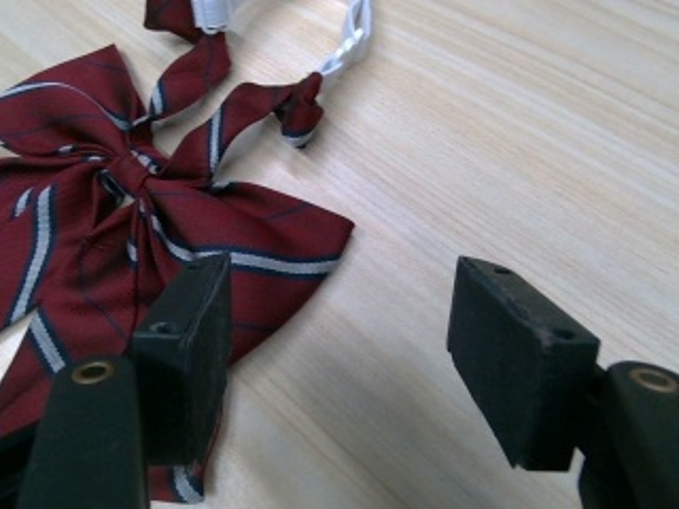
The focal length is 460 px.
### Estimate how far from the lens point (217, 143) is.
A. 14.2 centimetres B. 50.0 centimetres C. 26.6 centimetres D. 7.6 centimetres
A

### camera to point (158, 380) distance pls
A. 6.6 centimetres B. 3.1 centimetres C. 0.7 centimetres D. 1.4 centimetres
A

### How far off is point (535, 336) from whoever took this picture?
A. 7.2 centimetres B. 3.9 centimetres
A

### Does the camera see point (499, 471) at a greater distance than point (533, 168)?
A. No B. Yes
A

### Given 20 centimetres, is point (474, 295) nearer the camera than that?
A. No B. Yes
B

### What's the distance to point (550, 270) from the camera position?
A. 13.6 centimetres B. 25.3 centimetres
A

